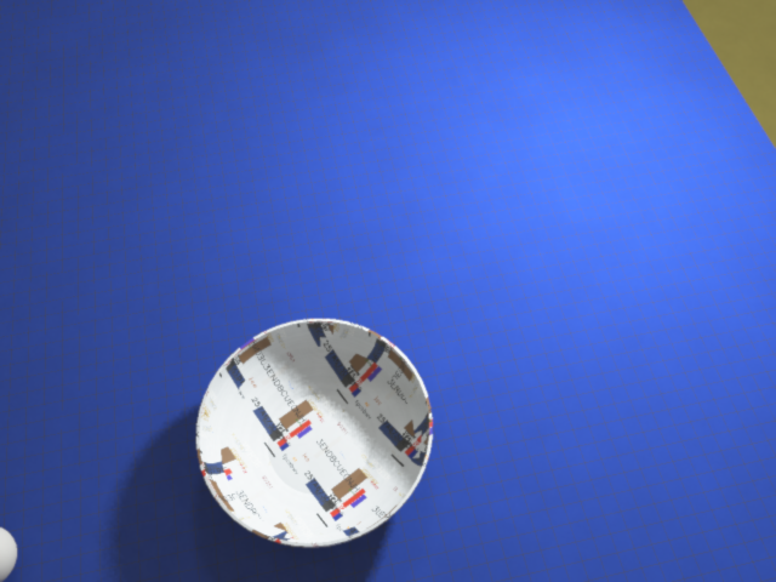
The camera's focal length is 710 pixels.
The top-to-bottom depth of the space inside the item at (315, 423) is 4 cm.
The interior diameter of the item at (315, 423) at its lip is 15 cm.
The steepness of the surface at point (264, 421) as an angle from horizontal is 25 deg.
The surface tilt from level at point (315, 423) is 0 deg.
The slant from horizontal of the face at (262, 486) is 28 deg.
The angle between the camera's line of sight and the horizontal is 61 deg.
